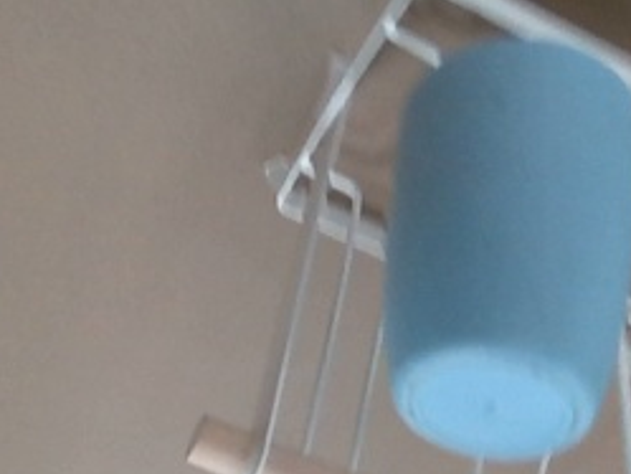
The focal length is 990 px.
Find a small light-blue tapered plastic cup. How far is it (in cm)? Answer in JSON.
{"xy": [513, 237], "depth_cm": 24.1}
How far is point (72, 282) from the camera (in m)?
0.50
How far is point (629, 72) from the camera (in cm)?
35.5
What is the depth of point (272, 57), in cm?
37.9
